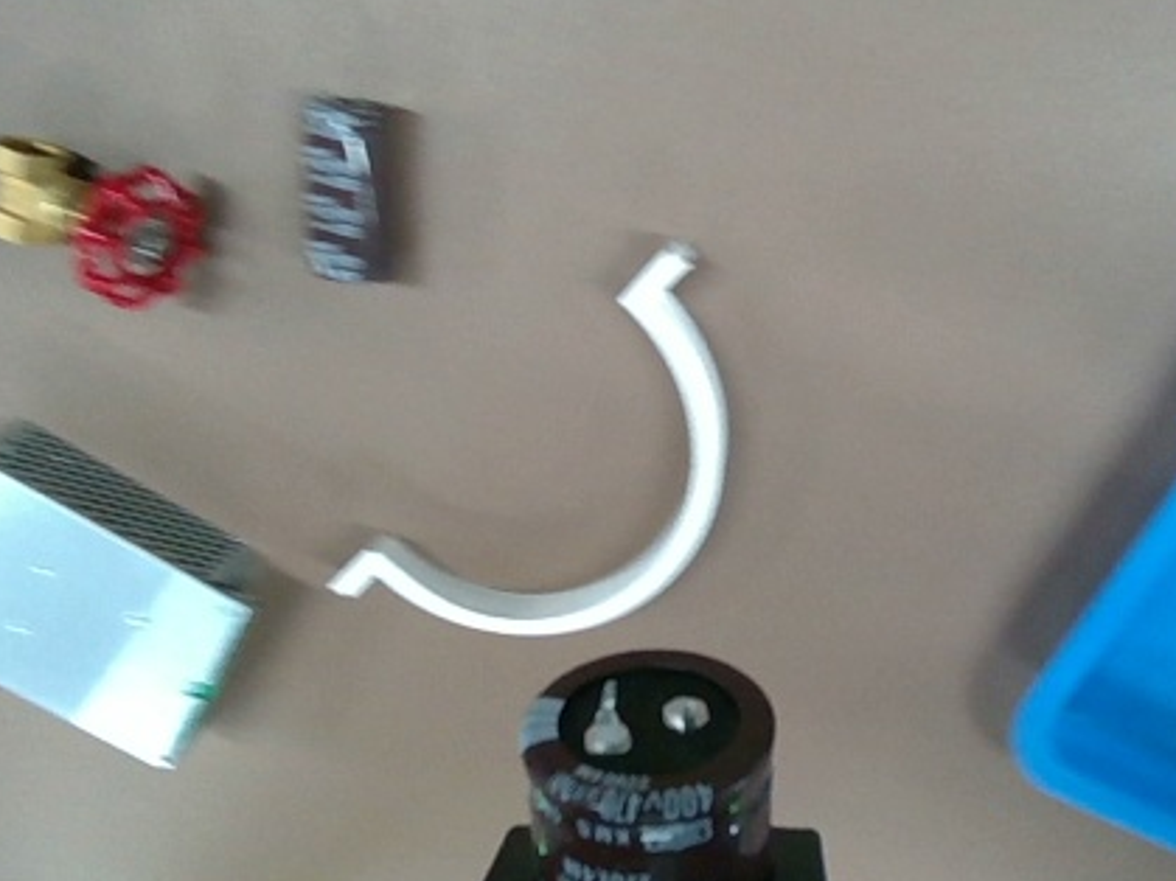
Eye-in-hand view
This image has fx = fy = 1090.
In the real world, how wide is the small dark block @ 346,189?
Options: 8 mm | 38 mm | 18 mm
38 mm
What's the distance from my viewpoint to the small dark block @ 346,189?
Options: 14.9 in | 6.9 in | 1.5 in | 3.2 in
14.9 in
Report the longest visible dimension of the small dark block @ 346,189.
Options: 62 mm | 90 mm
62 mm
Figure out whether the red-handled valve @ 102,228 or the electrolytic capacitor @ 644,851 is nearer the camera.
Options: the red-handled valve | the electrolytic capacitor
the electrolytic capacitor
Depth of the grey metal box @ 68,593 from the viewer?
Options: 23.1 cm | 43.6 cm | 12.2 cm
43.6 cm
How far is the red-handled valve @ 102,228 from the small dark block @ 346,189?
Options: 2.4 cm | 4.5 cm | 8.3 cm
8.3 cm
